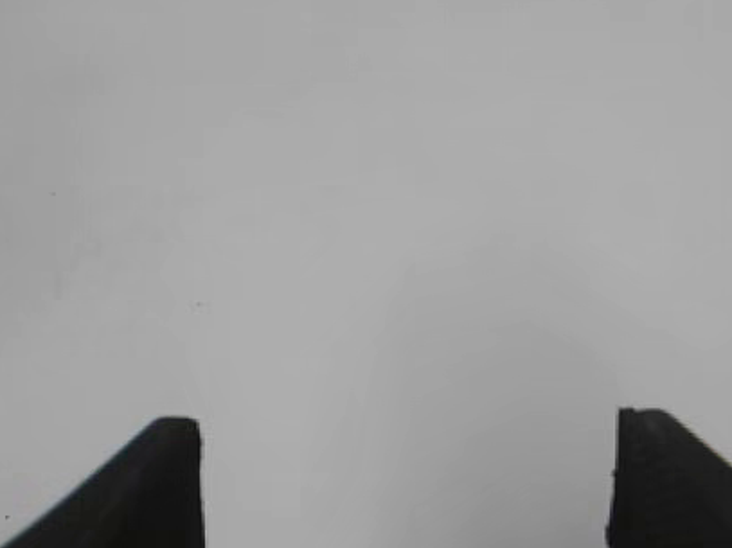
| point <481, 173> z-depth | 47 centimeters. |
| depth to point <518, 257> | 44 centimeters. |
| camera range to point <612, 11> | 55 centimeters. |
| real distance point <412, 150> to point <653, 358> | 17 centimeters. |
